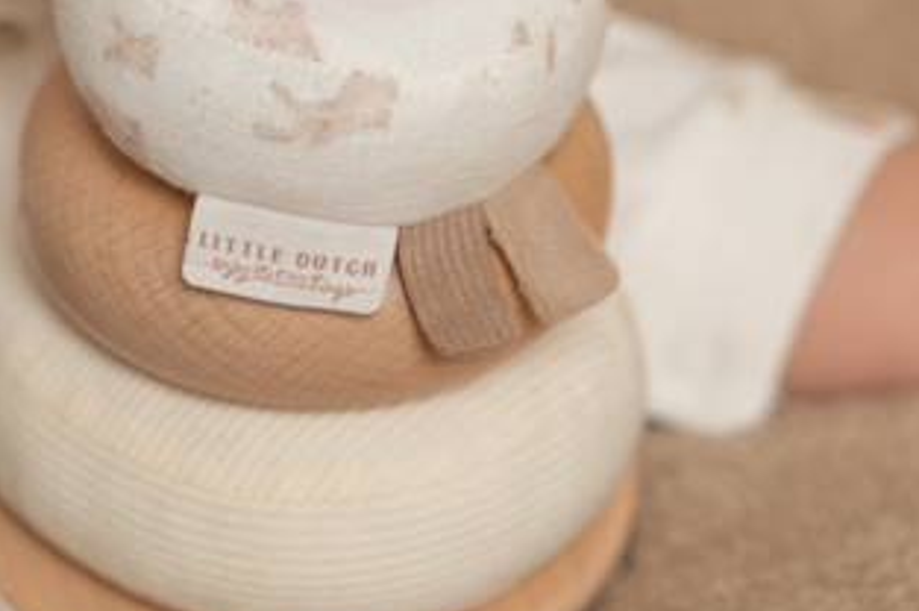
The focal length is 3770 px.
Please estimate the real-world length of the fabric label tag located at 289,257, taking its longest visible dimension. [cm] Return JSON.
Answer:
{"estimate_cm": 3.1}
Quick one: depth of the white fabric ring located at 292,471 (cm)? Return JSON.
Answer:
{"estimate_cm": 59.1}
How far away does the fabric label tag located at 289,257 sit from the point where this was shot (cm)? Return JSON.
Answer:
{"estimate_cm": 56.9}
